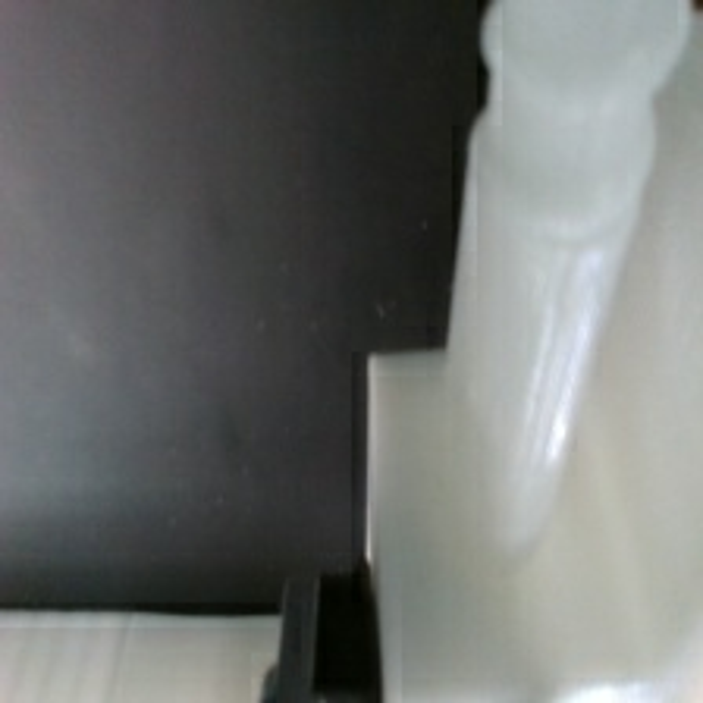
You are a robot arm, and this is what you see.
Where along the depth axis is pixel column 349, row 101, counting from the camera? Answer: 8.9 centimetres.
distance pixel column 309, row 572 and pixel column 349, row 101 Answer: 8.7 centimetres.
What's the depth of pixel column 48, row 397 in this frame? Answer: 12.3 centimetres.
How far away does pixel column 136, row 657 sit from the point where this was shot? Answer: 11.7 centimetres.
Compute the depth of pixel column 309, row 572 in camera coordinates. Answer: 14.8 centimetres.
